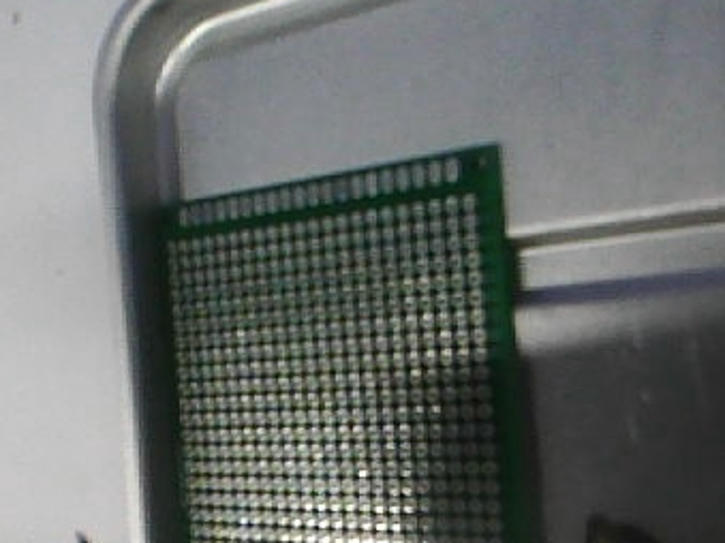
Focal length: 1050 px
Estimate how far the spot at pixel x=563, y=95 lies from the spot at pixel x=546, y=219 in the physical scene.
Roughly 0.016 m

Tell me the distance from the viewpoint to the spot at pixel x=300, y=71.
Roughly 0.157 m

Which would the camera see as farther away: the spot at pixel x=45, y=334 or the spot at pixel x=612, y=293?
The spot at pixel x=45, y=334

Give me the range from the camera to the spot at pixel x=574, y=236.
Roughly 0.134 m

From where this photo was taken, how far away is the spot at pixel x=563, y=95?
Roughly 0.135 m

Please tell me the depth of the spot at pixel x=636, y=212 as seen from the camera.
Roughly 0.130 m

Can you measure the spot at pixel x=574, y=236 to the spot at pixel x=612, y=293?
Roughly 0.009 m

